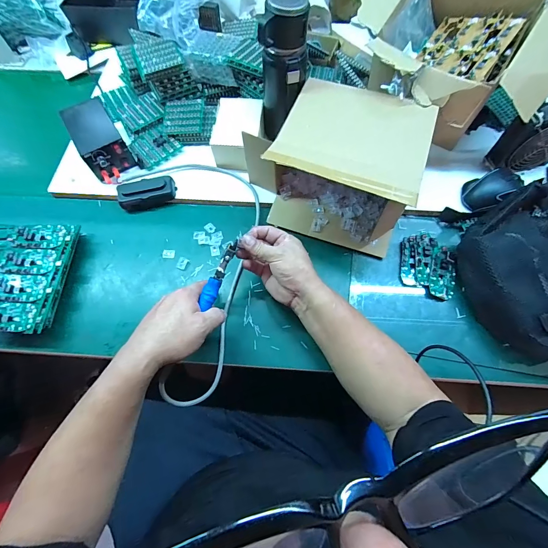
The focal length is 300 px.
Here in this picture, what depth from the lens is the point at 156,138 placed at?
0.63m

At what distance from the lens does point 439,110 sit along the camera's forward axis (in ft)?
1.64

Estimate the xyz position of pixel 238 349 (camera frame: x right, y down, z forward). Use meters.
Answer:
(-0.056, 0.122, 0.488)

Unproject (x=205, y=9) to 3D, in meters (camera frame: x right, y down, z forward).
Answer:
(-0.145, -0.563, 0.649)

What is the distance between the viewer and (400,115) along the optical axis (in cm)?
49.1

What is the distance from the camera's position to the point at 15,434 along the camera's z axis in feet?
2.76

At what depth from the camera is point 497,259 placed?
0.45 meters

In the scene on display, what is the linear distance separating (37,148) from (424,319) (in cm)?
127.6

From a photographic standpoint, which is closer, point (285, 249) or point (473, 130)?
point (285, 249)

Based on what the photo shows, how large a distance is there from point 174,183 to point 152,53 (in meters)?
0.27

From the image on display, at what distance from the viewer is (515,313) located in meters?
0.43

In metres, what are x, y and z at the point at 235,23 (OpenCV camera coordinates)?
(-0.088, -0.570, 0.693)

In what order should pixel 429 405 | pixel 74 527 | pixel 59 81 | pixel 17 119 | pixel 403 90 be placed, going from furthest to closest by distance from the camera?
pixel 17 119 → pixel 59 81 → pixel 403 90 → pixel 429 405 → pixel 74 527

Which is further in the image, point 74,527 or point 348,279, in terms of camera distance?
point 348,279

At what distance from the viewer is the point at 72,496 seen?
319 mm

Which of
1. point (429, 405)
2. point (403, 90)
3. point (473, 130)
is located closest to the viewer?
point (429, 405)

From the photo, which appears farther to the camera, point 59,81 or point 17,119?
point 17,119

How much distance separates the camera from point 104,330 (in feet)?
1.67

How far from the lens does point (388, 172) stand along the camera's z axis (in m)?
0.45

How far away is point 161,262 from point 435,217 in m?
0.51

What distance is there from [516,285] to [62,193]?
818 millimetres

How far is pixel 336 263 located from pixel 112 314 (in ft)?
1.31

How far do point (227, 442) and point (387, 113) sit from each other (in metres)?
0.63
